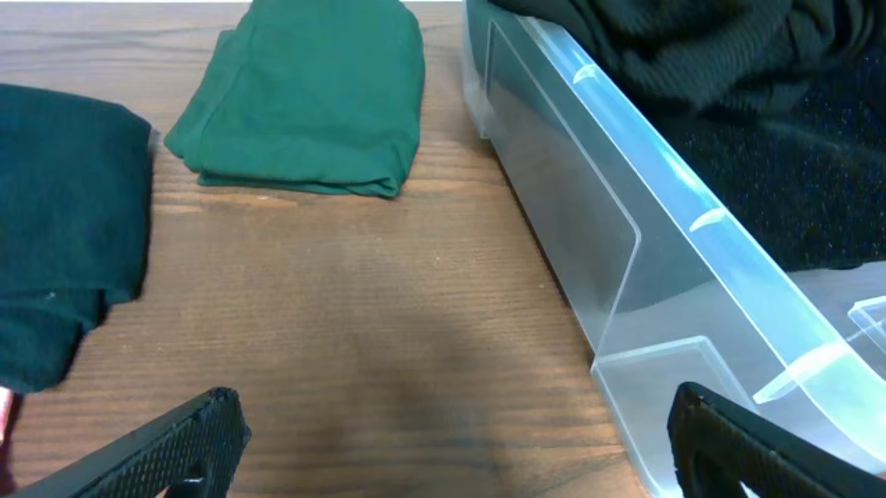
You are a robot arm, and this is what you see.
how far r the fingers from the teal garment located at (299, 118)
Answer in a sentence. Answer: From the end effector fingertips to the teal garment located at (299, 118) it is 27.4 cm.
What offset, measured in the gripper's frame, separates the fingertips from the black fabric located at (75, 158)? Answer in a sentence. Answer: The hand-frame displacement from the fingertips to the black fabric located at (75, 158) is 22.2 cm to the left, 0.4 cm up and 19.2 cm forward.
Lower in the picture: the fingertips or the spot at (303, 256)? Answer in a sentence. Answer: In the picture, the fingertips appear lower than the spot at (303, 256).
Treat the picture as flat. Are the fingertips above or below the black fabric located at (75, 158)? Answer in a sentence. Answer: In the picture, the fingertips are below the black fabric located at (75, 158).
